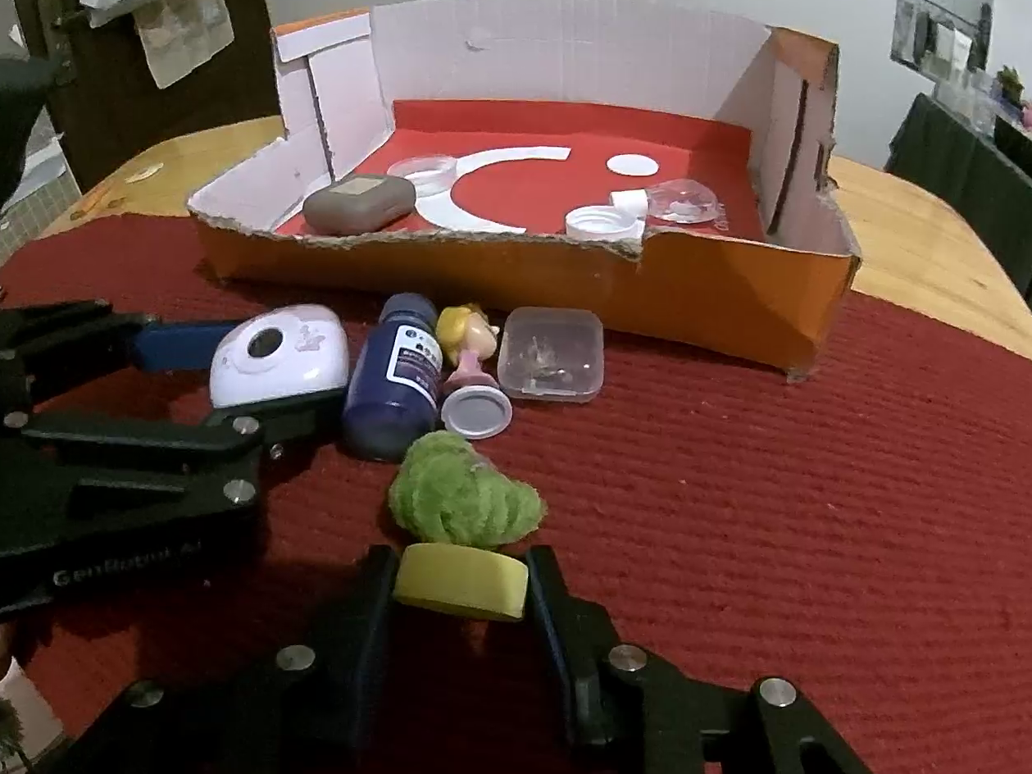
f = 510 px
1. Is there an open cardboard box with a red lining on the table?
Yes, there is
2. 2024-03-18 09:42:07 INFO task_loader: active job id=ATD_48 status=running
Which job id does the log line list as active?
ATD_48
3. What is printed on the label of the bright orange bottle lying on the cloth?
The bottle lying on the cloth is dark blue, not bright orange.
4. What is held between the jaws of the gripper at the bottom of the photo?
A yellow block-like object
